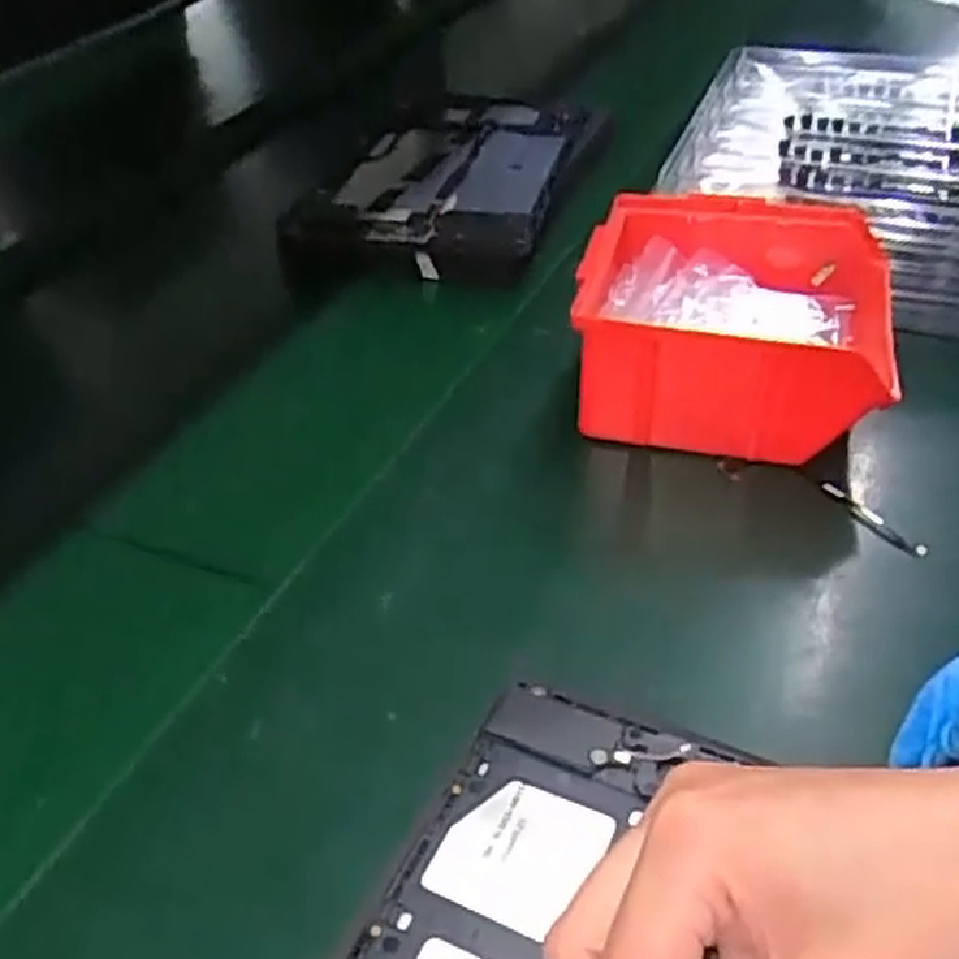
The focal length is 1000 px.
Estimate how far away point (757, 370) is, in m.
0.437
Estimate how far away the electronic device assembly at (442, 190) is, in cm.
67.3
